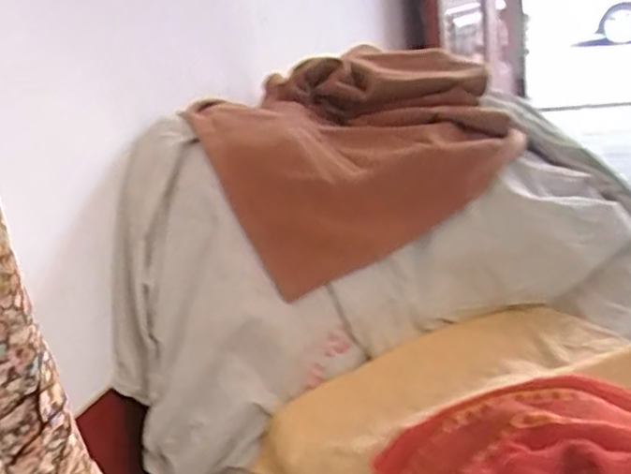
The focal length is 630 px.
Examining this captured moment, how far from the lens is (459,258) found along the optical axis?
0.959 m

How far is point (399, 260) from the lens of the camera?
0.937 metres

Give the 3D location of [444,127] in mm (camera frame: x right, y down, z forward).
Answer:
(207, -175, 1020)

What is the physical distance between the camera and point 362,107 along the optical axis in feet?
3.627

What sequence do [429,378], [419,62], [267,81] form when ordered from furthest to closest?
[267,81] → [419,62] → [429,378]

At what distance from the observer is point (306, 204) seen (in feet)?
3.021

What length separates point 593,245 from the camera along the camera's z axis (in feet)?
3.379

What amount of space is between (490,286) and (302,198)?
12.61 inches

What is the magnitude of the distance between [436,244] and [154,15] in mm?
866

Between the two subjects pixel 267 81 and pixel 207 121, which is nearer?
pixel 207 121

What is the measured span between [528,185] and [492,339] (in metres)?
0.296

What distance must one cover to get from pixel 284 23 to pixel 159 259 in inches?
28.17

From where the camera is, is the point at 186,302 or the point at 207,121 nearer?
the point at 186,302

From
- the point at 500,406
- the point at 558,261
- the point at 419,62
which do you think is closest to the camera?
the point at 500,406

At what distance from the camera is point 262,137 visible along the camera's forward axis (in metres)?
0.983

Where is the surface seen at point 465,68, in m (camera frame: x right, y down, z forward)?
(0.251, -0.281, 1.058)

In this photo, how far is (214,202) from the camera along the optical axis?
3.023ft

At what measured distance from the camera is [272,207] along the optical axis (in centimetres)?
93.1

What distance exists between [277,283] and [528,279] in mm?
393

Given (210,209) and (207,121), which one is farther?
(207,121)

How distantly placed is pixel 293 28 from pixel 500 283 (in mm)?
761

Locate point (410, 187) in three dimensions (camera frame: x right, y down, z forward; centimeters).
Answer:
(14.1, -7.3, 94.1)

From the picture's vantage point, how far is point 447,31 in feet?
8.434
